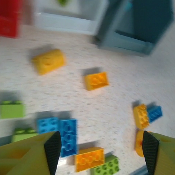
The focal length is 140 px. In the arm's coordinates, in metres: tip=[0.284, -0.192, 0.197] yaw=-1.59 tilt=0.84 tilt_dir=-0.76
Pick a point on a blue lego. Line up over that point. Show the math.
Blue lego: pixel (67, 137)
Where the gripper would land: (37, 116)
Offset right in the image ≈ 0.049 m
Offset up in the image ≈ -0.037 m
Image right, in the arm's axes = (cos(yaw), sin(yaw)) = (cos(-1.59), sin(-1.59)) = (-0.019, -1.000)
Image up, in the arm's axes = (-sin(yaw), cos(yaw)) = (1.000, -0.019)
Move = offset right * image right + offset up * image up = 0.049 * (-0.019, -1.000) + (-0.037) * (1.000, -0.019) = (-0.038, -0.048) m
New position = tip + move = (0.284, -0.192) + (-0.038, -0.048) = (0.246, -0.240) m
Distance to move = sqrt((-0.038)^2 + (-0.048)^2) = 0.061 m
Lined up before moving (within 0.02 m)? 0.061 >= 0.02, so no
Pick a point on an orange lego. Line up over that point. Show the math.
Orange lego: pixel (89, 158)
Where the gripper would land: (37, 116)
Offset right in the image ≈ 0.096 m
Offset up in the image ≈ -0.085 m
Image right, in the arm's axes = (cos(yaw), sin(yaw)) = (cos(-1.59), sin(-1.59)) = (-0.019, -1.000)
Image up, in the arm's axes = (-sin(yaw), cos(yaw)) = (1.000, -0.019)
Move = offset right * image right + offset up * image up = 0.096 * (-0.019, -1.000) + (-0.085) * (1.000, -0.019) = (-0.087, -0.094) m
New position = tip + move = (0.284, -0.192) + (-0.087, -0.094) = (0.197, -0.286) m
Distance to move = sqrt((-0.087)^2 + (-0.094)^2) = 0.128 m
Lined up before moving (within 0.02 m)? 0.128 >= 0.02, so no
